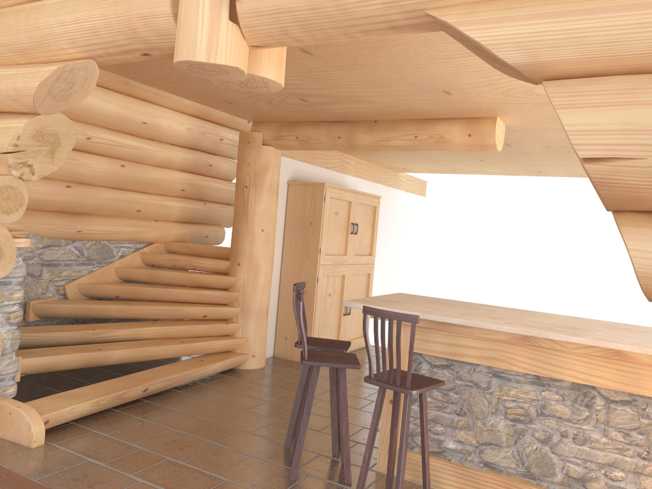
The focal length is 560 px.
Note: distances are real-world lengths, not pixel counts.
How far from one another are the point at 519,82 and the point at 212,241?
5.20 m

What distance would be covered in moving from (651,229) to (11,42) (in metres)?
4.02

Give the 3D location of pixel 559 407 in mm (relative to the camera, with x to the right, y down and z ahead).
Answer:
(1538, 1069, 3710)

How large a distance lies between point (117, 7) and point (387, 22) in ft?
5.59

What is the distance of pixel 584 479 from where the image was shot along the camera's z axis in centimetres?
364

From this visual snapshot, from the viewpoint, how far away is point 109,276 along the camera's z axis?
6816 mm

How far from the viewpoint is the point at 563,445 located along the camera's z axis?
3.69 meters

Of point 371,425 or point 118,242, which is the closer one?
point 371,425

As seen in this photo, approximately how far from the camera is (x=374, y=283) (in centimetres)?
1052

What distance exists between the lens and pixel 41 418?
4241 mm

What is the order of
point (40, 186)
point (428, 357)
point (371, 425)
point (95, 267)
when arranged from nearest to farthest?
point (371, 425), point (428, 357), point (40, 186), point (95, 267)

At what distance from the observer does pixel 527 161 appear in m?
8.21

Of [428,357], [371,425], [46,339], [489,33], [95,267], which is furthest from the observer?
[95,267]

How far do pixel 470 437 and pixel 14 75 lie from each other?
403cm

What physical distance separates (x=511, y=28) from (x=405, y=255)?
9.64 m

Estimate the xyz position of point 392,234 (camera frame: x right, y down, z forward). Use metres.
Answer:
(1.31, -0.19, 11.09)

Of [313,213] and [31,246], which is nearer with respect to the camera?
[31,246]

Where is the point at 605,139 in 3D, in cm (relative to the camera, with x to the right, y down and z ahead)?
(99, -37, 200)

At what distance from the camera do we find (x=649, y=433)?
11.3 feet

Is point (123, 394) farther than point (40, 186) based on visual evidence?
No

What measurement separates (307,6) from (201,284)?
4.78 metres

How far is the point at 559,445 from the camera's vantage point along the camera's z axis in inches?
146

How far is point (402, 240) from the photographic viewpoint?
11596mm
